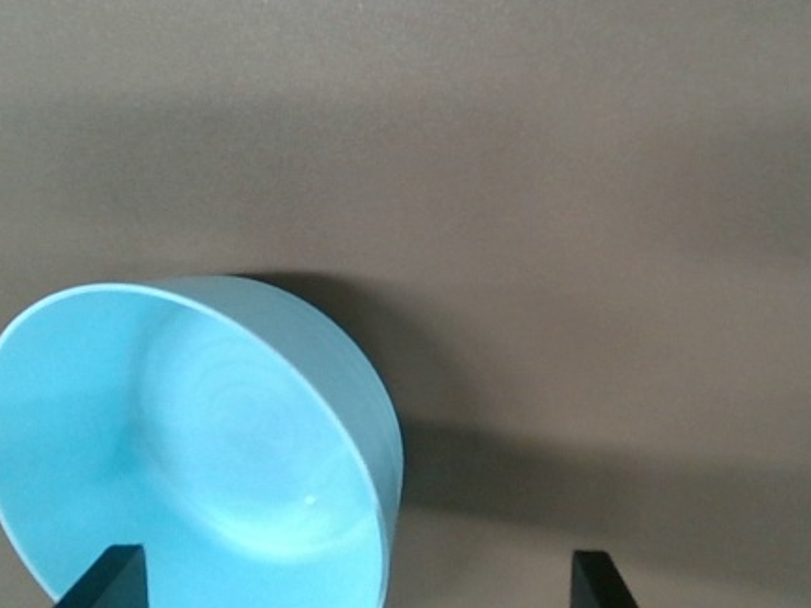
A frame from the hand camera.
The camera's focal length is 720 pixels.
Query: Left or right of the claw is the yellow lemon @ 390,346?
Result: yellow lemon not found
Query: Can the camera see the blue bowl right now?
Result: yes
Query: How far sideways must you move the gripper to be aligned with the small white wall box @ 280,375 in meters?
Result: no small white wall box in this image
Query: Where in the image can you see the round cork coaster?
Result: round cork coaster not visible
